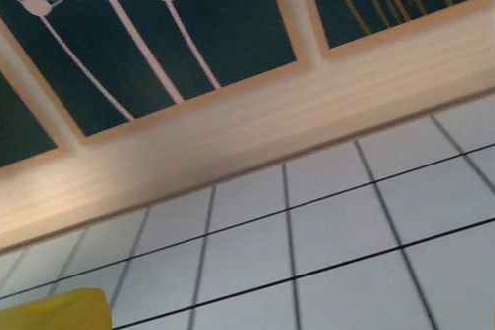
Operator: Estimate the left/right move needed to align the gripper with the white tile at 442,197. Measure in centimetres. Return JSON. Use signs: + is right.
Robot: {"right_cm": 14.4}
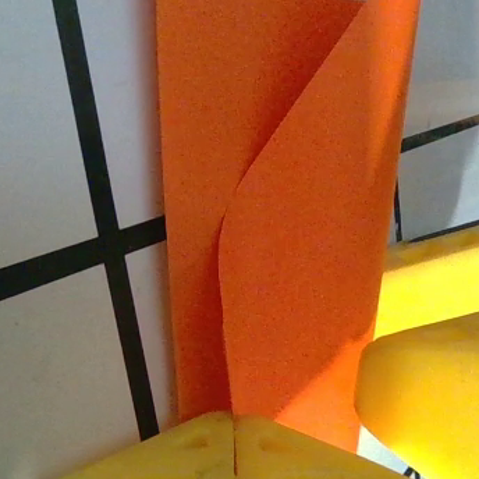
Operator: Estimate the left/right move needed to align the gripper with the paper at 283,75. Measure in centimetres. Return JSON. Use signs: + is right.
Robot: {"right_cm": 1.0}
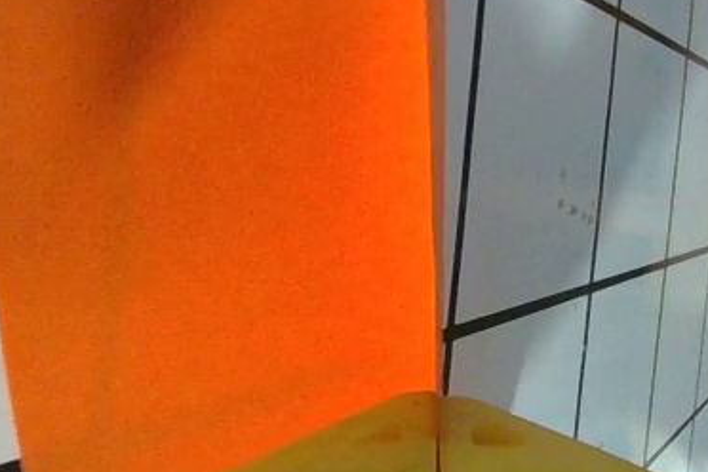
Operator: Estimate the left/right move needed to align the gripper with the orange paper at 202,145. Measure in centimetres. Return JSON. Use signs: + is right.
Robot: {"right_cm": -3.5}
